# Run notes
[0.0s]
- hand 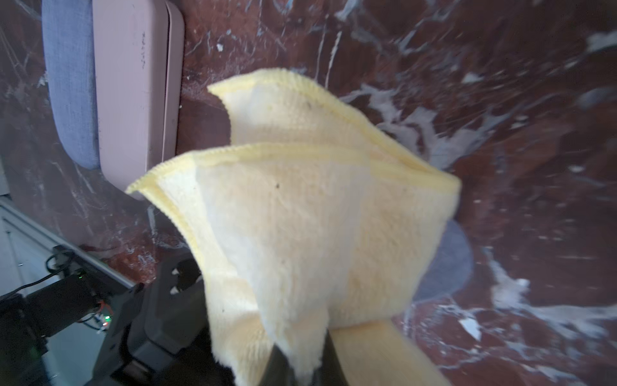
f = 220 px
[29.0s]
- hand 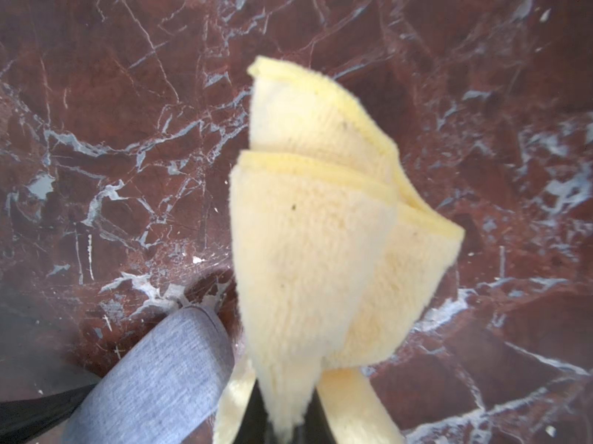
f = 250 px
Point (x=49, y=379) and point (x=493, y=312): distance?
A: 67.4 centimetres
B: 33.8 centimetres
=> B
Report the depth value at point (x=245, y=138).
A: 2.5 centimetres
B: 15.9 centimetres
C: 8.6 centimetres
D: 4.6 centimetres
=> B
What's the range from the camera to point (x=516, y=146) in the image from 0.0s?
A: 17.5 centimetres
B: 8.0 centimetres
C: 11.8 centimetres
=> C
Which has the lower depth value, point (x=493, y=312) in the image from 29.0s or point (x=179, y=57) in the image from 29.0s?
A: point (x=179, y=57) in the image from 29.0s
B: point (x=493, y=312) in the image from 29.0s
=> A
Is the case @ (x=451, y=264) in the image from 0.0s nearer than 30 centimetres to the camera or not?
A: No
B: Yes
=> B
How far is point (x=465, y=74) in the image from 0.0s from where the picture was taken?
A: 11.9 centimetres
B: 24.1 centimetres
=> A
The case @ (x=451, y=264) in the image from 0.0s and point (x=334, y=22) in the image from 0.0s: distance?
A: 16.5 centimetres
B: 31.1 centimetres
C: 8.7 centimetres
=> A
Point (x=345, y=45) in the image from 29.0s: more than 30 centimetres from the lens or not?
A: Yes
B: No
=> B
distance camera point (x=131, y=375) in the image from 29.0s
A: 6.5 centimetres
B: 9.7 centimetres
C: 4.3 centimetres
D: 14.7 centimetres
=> D
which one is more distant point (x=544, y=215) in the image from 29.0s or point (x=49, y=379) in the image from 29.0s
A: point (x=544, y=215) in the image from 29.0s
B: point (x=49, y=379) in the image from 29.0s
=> B
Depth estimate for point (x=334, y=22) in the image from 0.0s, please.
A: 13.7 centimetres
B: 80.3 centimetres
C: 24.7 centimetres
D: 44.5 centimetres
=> A
